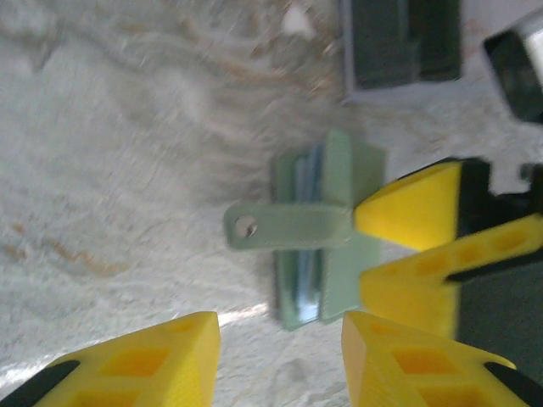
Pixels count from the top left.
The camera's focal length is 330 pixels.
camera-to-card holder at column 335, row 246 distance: 7.2 in
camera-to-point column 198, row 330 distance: 3.0 in
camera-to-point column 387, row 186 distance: 8.1 in
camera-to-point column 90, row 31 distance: 5.5 in
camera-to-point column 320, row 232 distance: 6.7 in
